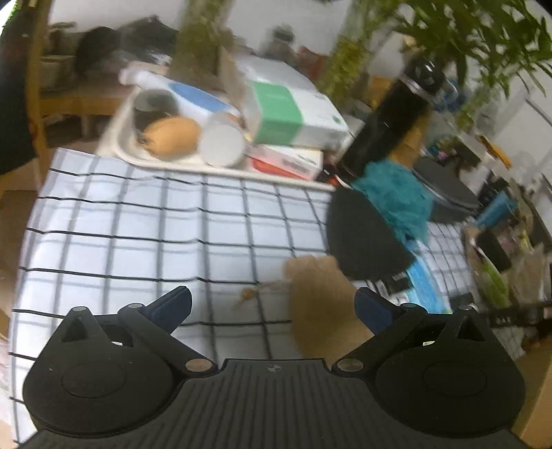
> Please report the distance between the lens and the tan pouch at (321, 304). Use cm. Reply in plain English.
It's roughly 24.5 cm from the lens.
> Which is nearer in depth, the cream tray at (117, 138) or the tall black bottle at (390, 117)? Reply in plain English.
The cream tray is closer to the camera.
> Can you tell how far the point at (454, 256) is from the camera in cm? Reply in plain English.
Close to 42.5 cm.
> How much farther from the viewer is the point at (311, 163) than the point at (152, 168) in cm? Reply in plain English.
7.6 cm more distance.
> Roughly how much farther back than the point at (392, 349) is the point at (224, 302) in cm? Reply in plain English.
14.8 cm farther.
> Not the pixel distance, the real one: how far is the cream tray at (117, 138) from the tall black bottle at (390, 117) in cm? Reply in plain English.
About 36.6 cm apart.
